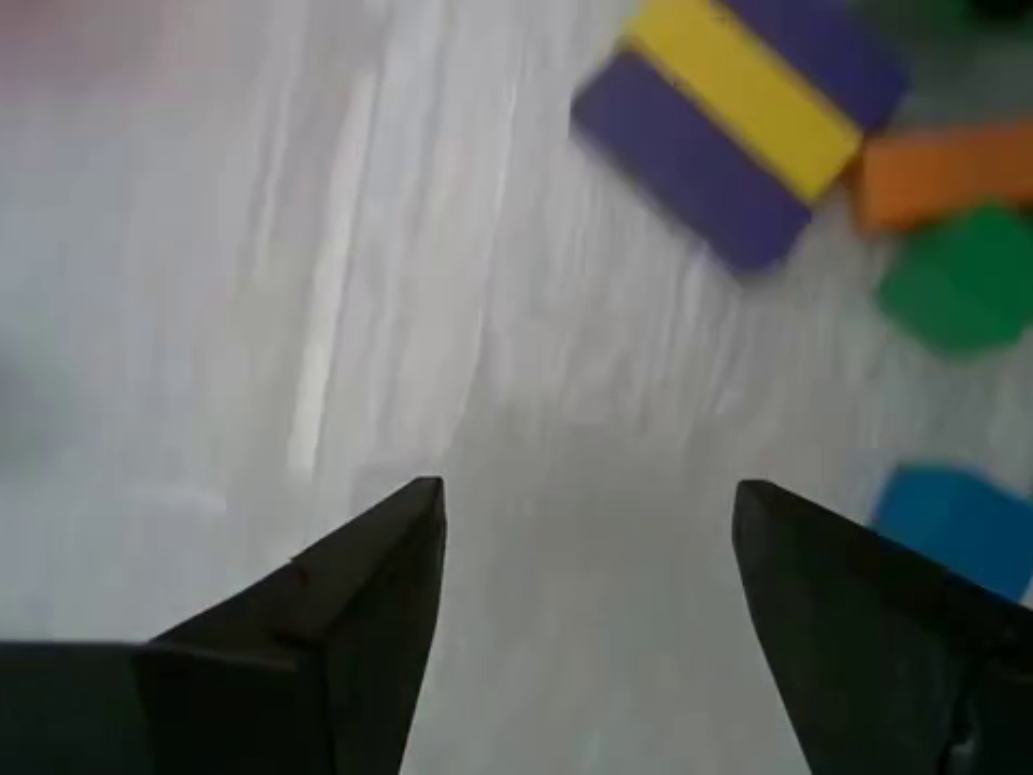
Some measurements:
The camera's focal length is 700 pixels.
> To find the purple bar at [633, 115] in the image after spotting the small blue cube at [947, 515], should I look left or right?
Left.
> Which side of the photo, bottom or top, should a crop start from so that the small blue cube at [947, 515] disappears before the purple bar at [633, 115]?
Bottom.
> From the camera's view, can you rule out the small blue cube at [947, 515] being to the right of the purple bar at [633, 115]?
No.
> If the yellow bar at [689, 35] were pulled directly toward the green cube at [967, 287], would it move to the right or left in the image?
Right.
